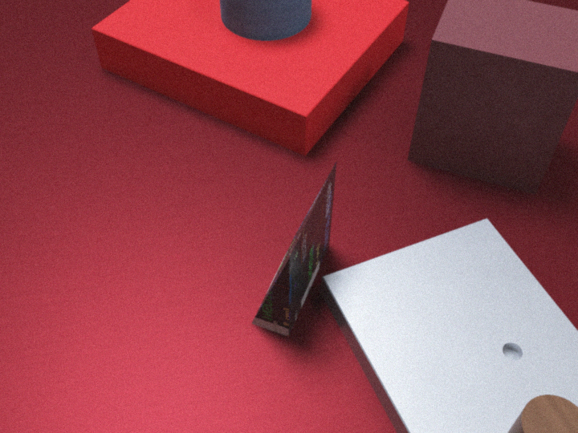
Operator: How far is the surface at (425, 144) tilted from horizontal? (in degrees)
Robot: 90
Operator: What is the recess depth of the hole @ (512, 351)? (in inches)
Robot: 0.2
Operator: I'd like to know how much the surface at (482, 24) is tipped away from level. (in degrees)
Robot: 0
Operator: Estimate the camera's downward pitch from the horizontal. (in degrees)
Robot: 50
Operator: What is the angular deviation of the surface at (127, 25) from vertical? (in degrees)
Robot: 90
